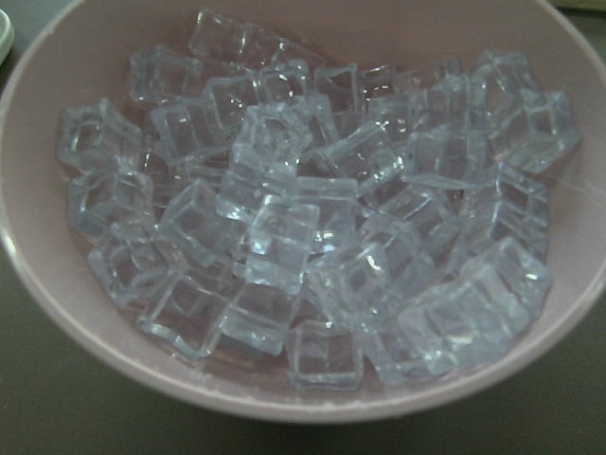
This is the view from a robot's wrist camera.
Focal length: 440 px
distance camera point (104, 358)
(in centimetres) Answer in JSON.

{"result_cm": 10.1}

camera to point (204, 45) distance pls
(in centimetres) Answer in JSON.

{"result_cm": 19.7}

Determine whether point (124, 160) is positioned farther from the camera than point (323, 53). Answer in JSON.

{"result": false}

